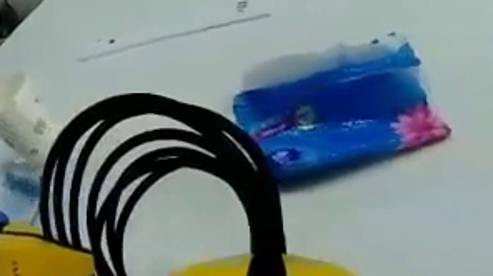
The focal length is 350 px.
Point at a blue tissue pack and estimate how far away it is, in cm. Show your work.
Position in the image: (335, 108)
Edge pixels: (321, 51), (353, 165)
Size in the image = √((353 - 321)² + (165 - 51)²) = 118 px
Real size ≈ 8.0 cm
Depth = focal length × real size / size in the image = 350 × 8.0 / 118 = 23.7 cm
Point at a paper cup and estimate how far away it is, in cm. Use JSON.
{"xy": [14, 113], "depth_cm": 27.9}
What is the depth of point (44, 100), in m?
0.43
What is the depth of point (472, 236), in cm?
16.9
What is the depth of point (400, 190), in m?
0.21
